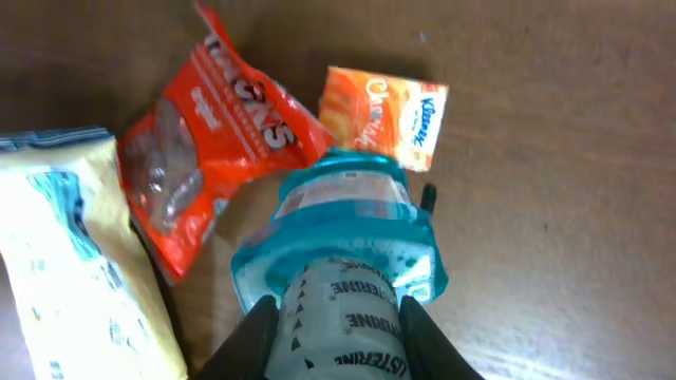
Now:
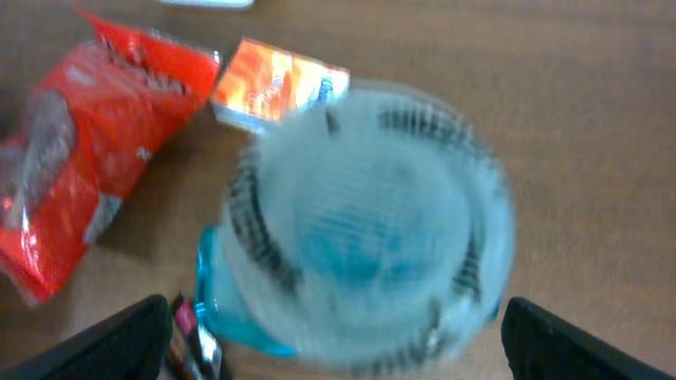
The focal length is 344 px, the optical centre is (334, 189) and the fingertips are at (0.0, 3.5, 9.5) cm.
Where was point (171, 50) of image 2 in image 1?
[283, 101]
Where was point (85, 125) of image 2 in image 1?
[209, 177]
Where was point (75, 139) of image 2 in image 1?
[202, 187]
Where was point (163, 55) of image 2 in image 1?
[276, 100]
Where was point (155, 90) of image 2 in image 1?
[270, 148]
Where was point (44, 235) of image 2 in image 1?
[181, 244]
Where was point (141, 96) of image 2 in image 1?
[257, 157]
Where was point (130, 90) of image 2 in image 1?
[249, 149]
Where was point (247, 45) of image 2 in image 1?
[338, 74]
